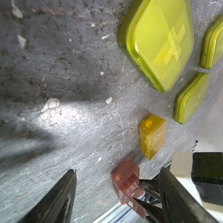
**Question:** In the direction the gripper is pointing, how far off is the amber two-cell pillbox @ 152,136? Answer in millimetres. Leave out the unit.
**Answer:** 67

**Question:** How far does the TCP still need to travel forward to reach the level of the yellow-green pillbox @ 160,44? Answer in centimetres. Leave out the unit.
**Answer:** 5

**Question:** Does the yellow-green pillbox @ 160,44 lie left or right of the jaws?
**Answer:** right

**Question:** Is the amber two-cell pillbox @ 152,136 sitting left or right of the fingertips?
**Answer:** right

